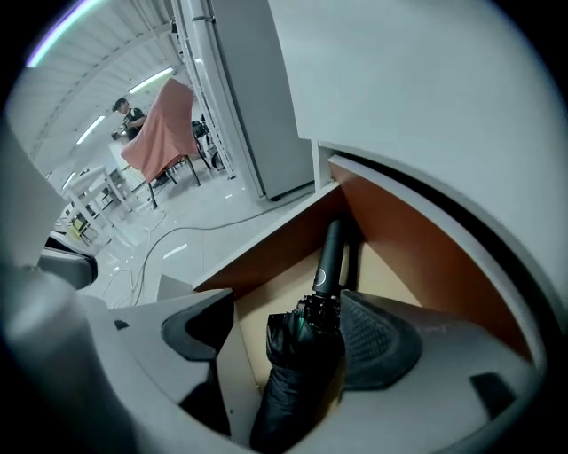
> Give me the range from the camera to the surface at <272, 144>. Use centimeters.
~42.6cm
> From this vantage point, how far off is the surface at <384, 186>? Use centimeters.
~9.1cm
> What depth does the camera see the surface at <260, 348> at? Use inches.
~7.0in
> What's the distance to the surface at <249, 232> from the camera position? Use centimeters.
~47.1cm
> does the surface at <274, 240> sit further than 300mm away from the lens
nope
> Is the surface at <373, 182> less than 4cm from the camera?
nope
